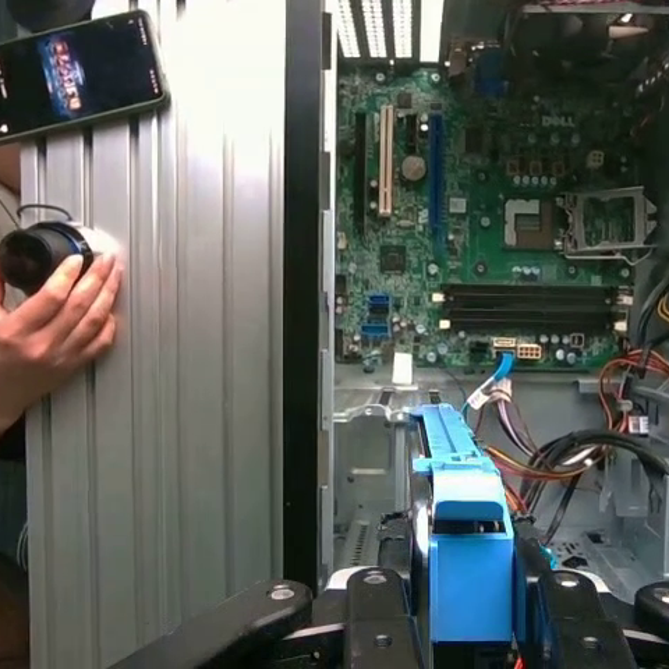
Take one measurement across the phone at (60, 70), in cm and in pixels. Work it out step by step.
Physical span ≈ 7.8 cm
Edges: (51, 30), (74, 125)
Span in the image = √((74 - 51)² + (125 - 30)²) = 98 px
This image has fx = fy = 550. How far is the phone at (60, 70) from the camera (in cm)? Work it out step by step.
Distance = focal length · physical span / span in the image = 550 · 7.8 / 98 = 43.8 cm
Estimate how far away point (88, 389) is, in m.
0.467
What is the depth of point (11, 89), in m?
0.447
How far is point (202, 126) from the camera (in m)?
0.458
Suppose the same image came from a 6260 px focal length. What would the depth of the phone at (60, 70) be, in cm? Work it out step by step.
Distance = focal length · physical span / span in the image = 6260 · 7.8 / 98 = 498.2 cm
